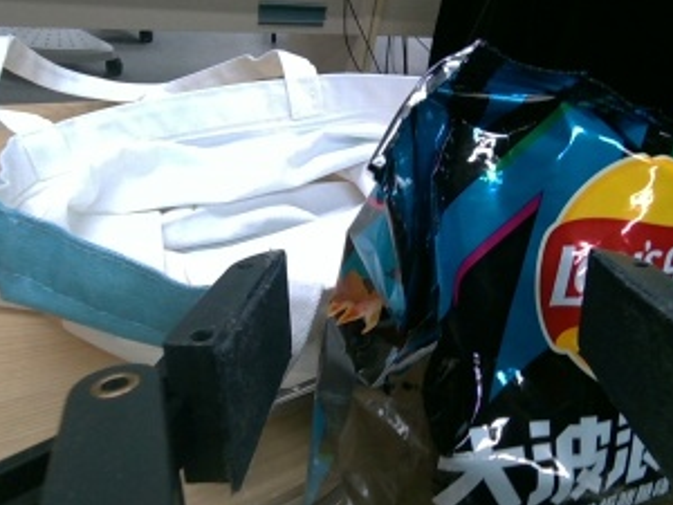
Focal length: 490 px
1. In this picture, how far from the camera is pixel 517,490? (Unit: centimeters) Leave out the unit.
11.4
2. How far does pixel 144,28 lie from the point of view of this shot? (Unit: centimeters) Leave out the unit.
134.4
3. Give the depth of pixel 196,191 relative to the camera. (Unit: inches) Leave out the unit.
13.3
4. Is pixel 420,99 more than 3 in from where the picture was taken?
Yep
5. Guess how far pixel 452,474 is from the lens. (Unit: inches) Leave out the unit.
4.5
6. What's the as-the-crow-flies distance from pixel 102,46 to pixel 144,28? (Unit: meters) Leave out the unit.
0.491
